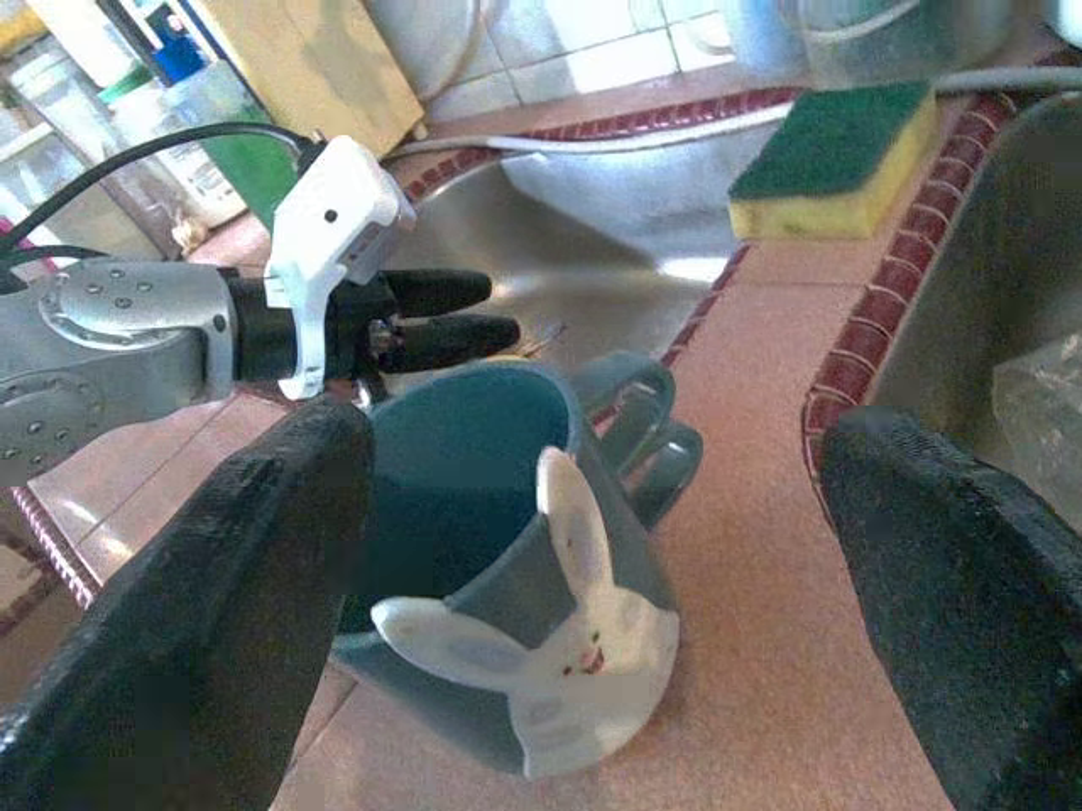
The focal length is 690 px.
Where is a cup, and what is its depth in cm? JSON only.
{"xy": [528, 617], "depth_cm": 13.4}
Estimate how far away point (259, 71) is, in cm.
61.4
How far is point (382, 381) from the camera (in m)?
0.326
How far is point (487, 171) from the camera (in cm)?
65.4
